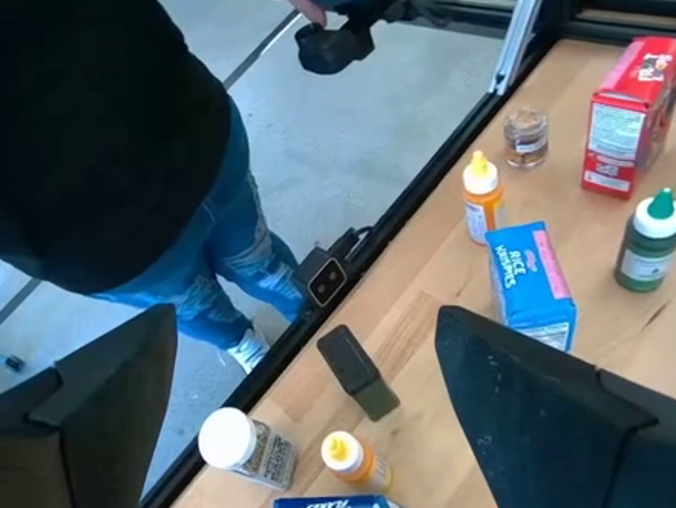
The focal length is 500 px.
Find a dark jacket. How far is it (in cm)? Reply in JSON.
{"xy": [54, 168], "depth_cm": 50.2}
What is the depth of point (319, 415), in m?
0.473
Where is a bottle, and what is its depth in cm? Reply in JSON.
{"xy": [653, 232], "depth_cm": 35.6}
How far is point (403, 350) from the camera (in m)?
0.476
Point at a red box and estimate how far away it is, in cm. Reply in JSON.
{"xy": [632, 105], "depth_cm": 38.2}
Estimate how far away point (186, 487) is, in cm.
49.8
